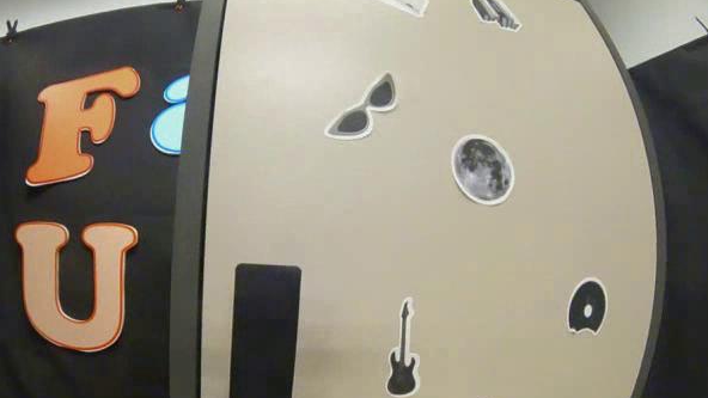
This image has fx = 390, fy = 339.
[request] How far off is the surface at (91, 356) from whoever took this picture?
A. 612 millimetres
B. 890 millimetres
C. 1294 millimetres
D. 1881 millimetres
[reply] A.
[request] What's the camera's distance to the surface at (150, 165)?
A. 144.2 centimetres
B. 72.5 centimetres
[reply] B.
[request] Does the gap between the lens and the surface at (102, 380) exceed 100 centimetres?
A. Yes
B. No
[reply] B.
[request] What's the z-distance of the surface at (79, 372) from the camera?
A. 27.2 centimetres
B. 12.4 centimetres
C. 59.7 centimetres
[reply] C.
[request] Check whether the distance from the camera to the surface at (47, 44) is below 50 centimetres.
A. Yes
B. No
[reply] B.
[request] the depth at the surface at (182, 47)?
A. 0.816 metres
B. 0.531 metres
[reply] A.
